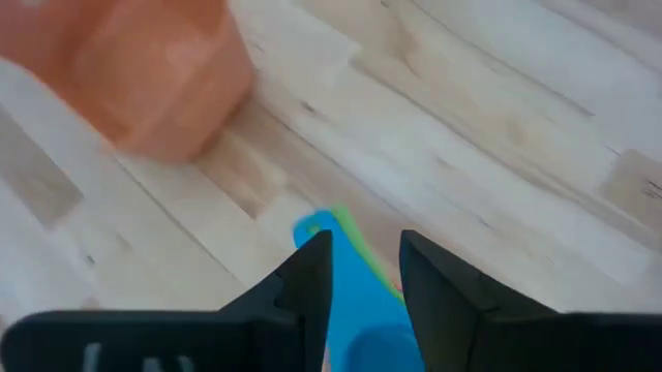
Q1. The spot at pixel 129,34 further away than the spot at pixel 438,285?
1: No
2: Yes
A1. 2

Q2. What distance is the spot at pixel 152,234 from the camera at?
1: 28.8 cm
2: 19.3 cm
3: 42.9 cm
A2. 1

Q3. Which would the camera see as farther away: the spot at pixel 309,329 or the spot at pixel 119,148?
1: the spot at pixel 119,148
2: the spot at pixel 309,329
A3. 1

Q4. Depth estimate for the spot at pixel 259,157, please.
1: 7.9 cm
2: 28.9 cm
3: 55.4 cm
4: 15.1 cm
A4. 2

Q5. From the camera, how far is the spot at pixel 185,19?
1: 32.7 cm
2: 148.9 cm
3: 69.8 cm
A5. 1

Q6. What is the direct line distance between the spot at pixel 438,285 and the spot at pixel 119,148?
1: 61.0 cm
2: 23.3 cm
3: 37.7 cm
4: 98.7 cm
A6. 2

